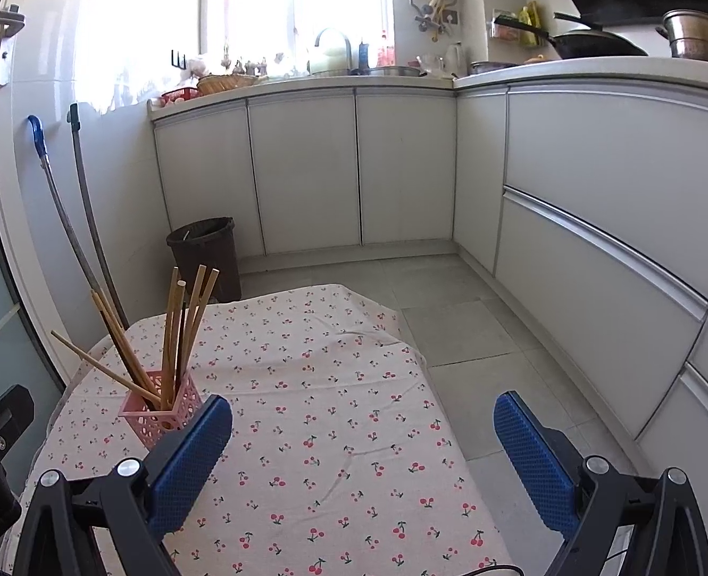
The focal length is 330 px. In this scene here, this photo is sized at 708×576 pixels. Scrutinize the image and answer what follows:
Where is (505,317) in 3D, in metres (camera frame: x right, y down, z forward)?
(0.501, 0.092, 1.006)

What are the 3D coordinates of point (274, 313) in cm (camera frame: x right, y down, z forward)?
(-14.8, 4.6, 59.7)

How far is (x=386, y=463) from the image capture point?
0.319m

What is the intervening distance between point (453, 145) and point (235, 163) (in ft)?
2.828

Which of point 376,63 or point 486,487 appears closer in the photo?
point 486,487

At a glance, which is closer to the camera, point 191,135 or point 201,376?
point 201,376

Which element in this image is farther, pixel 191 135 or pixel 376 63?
pixel 376 63

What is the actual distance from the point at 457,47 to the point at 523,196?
3.726ft

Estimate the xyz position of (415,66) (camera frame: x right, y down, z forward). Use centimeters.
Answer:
(30.9, -116.0, 140.3)

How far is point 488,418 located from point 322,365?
43.8cm

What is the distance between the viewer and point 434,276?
1.286 metres

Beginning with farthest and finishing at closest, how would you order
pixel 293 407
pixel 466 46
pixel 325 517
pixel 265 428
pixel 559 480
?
pixel 466 46, pixel 293 407, pixel 265 428, pixel 325 517, pixel 559 480

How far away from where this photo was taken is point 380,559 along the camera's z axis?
22.0 centimetres

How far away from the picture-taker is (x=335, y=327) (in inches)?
21.44

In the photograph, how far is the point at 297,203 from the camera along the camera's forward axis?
4.112 ft

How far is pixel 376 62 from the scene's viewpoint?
4.882 feet

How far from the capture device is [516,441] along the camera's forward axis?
86mm

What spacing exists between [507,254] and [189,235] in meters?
1.130

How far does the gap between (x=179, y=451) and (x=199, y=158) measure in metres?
1.301

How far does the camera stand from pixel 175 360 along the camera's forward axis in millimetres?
300

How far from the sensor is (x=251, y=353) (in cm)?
49.3

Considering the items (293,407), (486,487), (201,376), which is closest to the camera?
(293,407)

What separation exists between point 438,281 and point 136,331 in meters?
1.037
